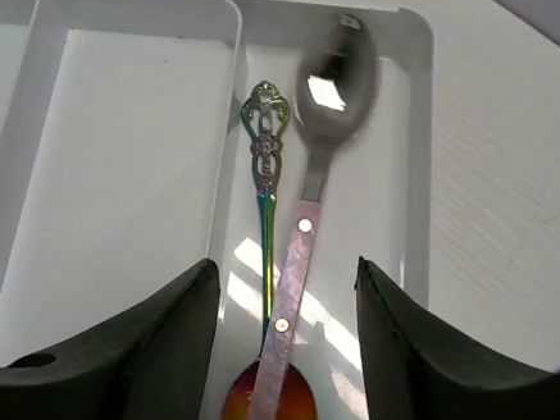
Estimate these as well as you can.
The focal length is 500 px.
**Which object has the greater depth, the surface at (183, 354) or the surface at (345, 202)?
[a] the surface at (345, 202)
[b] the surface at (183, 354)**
[a]

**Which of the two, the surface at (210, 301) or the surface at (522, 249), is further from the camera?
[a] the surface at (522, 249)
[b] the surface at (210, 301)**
[a]

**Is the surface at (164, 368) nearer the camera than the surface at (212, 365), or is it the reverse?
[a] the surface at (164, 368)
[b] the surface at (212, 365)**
[a]

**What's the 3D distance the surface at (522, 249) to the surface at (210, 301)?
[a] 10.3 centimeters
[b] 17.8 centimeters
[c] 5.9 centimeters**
[b]

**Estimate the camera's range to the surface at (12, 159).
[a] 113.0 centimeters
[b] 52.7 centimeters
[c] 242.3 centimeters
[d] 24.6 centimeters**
[d]

